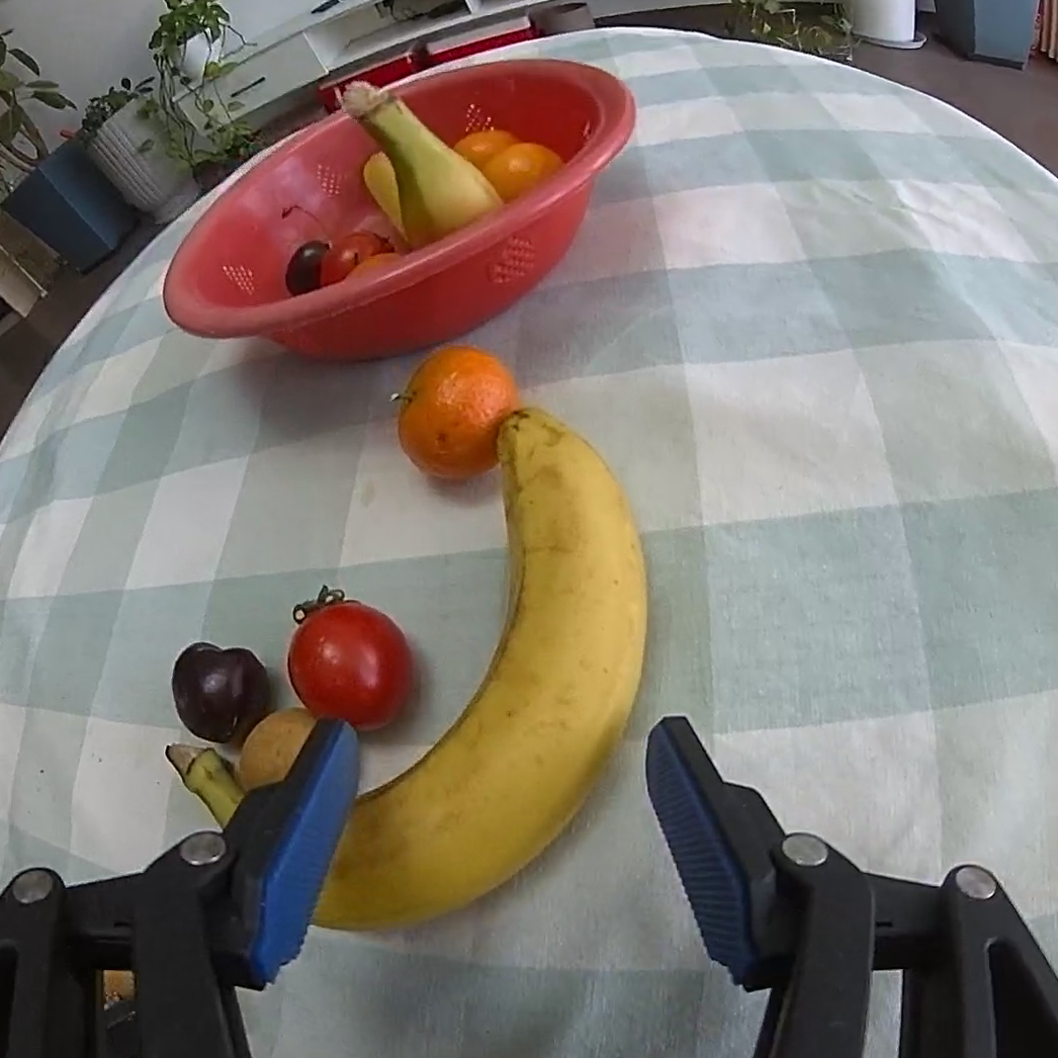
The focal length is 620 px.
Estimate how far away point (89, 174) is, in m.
1.611
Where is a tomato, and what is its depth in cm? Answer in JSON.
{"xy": [346, 652], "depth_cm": 13.9}
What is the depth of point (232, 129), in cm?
150.3
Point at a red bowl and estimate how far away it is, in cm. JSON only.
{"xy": [301, 191], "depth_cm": 25.4}
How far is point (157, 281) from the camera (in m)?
0.346
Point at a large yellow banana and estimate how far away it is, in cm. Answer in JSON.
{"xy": [442, 834], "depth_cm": 11.2}
